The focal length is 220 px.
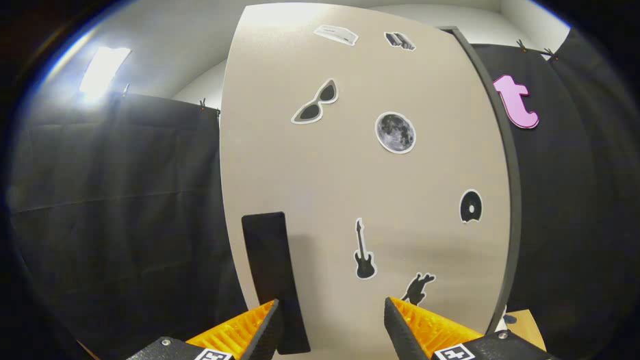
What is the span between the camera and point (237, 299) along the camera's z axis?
0.981 meters

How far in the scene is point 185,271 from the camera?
0.792 meters

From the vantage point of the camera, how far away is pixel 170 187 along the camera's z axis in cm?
87.0

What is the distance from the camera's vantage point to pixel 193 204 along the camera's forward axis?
97.7 centimetres

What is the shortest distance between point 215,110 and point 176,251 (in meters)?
1.017

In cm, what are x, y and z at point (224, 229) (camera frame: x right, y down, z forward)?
(-52.8, 29.3, 111.9)

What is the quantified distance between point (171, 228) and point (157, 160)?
35.7 centimetres

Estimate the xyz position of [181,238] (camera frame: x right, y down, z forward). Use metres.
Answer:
(-0.634, 0.274, 0.840)

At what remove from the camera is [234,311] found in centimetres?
92.6

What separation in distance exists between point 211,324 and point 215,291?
0.208 m

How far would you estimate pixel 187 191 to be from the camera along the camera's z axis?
0.965 metres

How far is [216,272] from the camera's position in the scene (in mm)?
952

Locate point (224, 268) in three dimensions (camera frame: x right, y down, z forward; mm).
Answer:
(-509, 510, 1012)

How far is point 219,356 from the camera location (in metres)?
0.056

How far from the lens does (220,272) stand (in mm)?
969

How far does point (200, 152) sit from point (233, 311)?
997mm
